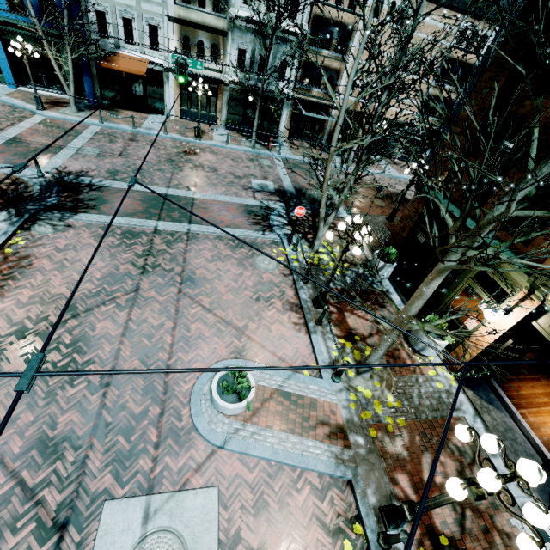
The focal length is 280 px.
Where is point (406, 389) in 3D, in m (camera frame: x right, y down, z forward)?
(3.86, 3.38, 8.09)

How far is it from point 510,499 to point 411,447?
12.0 ft

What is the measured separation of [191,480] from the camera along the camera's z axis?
18.3ft

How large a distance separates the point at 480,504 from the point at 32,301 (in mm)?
12522

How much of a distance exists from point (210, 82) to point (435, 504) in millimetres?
26222

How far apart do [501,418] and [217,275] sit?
32.4ft

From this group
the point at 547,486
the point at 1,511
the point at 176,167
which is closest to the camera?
the point at 1,511

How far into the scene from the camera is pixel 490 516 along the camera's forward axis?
20.2 feet

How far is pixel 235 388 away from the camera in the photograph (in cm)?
651

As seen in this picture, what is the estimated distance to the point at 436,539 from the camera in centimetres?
565

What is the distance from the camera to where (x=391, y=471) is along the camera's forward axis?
6406 millimetres

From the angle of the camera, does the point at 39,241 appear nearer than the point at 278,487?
No

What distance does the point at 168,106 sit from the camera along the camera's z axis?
22031 mm

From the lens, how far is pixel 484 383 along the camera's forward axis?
880cm

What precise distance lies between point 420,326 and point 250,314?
5.16 metres

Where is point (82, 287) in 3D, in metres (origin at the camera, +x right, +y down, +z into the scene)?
(-5.93, 0.38, 8.49)

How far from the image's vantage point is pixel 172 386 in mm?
6879

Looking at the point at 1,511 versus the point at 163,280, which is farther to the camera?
the point at 163,280

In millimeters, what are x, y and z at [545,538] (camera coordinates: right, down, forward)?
(5486, 5347, 5582)

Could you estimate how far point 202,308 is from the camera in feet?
29.2

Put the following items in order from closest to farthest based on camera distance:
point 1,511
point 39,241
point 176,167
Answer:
point 1,511, point 39,241, point 176,167

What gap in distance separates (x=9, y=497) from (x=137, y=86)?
2647cm

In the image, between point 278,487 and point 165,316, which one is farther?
point 165,316
